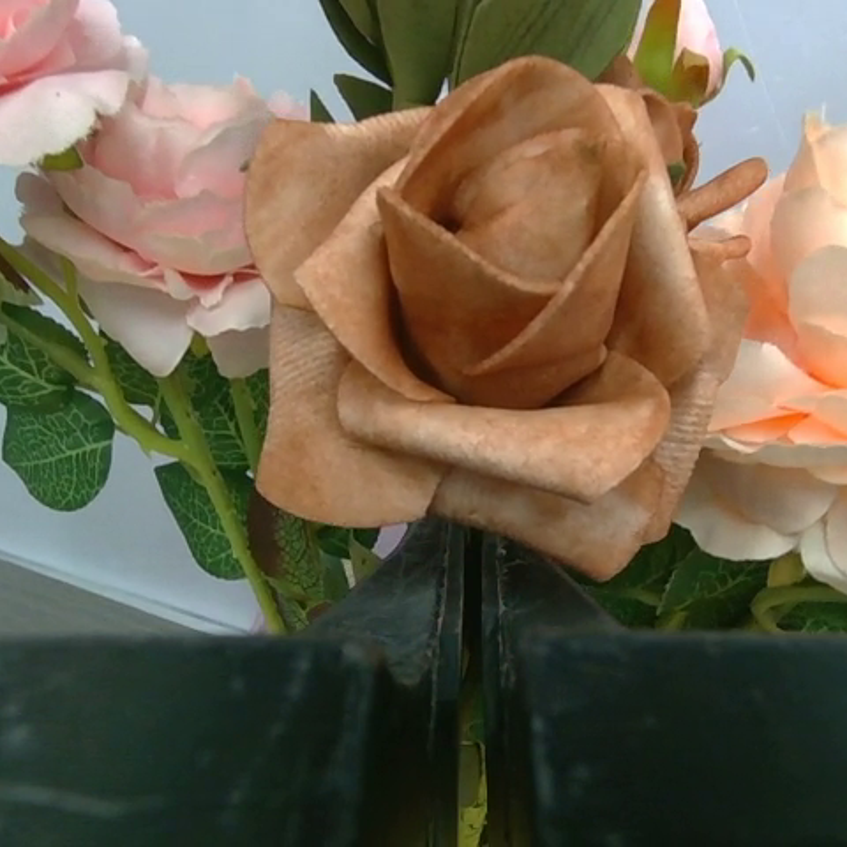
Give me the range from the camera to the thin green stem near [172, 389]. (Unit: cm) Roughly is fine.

It's about 16 centimeters away.

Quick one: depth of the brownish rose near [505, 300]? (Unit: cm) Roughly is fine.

Its depth is about 7 centimeters.

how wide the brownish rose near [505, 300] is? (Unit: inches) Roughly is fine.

Best guess: 2 inches.

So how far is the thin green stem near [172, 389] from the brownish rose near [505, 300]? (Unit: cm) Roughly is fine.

They're about 11 centimeters apart.

